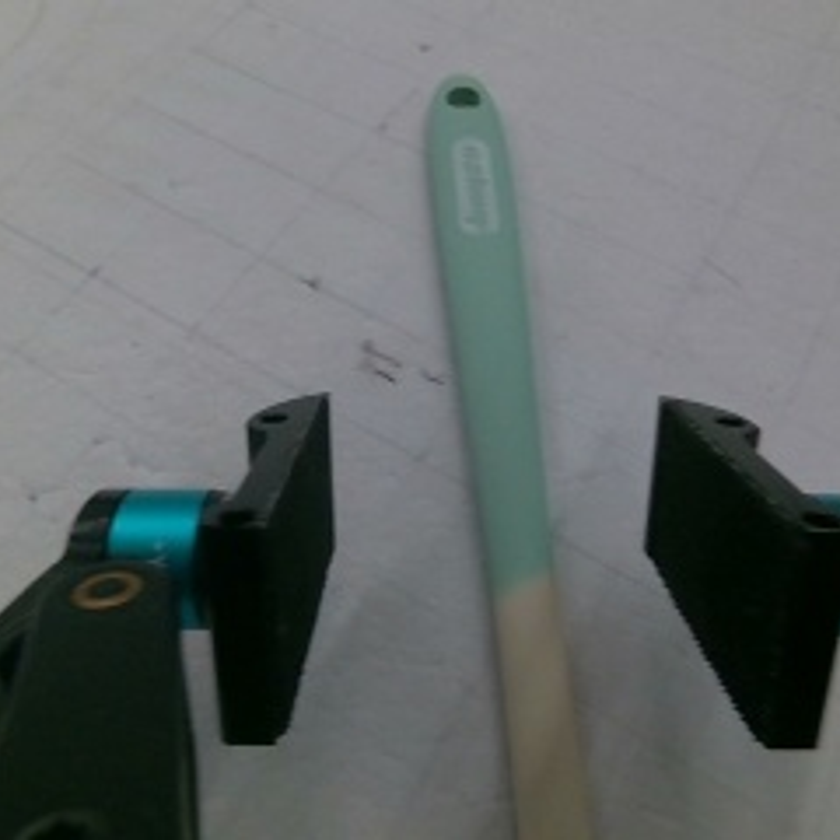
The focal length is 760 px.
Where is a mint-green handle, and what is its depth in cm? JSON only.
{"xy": [474, 208], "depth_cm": 14.2}
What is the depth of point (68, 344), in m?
0.133
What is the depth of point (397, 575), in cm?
11.5
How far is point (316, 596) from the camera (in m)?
0.098
